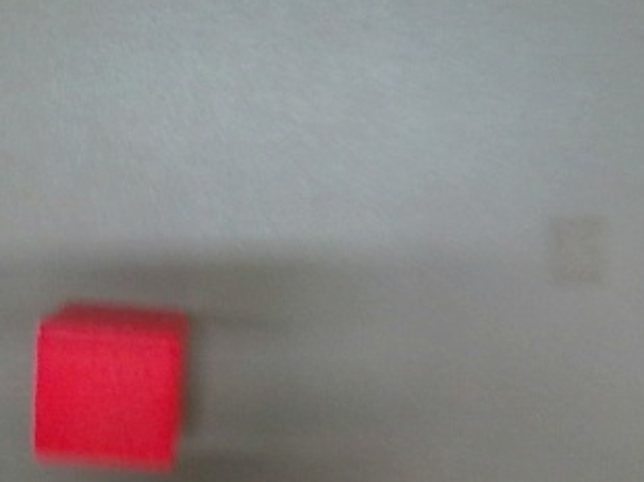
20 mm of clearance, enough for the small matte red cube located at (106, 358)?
nope
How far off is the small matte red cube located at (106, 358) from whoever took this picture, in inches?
around 11.0 in
